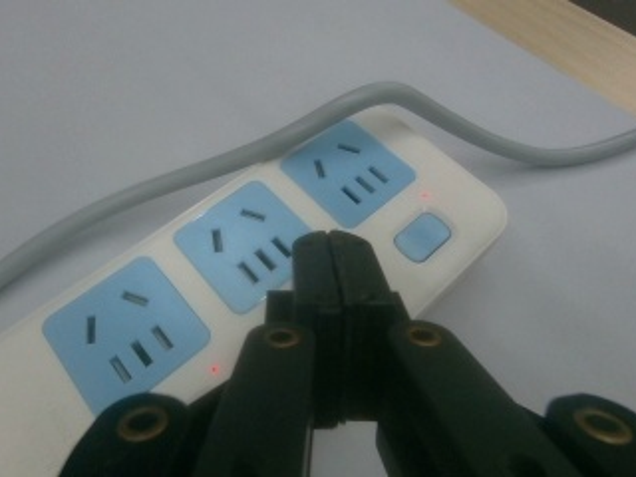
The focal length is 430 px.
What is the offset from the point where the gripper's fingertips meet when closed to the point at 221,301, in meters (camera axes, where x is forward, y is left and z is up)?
(0.006, 0.028, -0.011)

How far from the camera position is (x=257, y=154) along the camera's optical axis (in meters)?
0.14

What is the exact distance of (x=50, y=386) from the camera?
104mm

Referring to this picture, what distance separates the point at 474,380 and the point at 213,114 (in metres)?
0.16

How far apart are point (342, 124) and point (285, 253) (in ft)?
0.18

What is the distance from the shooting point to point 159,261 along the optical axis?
123 millimetres

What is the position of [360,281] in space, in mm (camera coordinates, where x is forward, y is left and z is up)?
(84, -8, -8)

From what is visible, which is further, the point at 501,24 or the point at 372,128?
the point at 501,24

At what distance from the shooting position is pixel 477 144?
17.3 cm

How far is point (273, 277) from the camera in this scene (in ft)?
0.41

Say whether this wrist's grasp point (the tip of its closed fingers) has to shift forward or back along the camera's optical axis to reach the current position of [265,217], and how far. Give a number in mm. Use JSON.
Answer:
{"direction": "forward", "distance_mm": 20}

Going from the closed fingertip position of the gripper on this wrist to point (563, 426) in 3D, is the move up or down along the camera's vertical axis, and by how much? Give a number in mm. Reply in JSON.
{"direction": "down", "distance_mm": 17}

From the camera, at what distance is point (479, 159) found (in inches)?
7.47

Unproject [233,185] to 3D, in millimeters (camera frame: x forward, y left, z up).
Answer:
(139, 28, 17)

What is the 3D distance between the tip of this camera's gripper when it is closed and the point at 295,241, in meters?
0.01

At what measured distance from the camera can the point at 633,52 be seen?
0.26 meters

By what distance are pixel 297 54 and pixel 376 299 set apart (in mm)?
170

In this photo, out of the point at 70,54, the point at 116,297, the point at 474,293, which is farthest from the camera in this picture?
the point at 70,54

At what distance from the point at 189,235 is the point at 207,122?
3.11 inches

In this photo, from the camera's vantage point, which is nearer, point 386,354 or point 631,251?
point 386,354

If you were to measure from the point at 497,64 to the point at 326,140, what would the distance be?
4.93 inches

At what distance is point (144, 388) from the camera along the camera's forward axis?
10.6 centimetres

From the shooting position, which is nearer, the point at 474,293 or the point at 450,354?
the point at 450,354

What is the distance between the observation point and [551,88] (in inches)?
8.55

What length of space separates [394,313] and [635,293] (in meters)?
0.14

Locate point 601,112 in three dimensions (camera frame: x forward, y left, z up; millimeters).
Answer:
(212, -133, 60)

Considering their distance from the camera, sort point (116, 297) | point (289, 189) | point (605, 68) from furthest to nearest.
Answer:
point (605, 68), point (289, 189), point (116, 297)
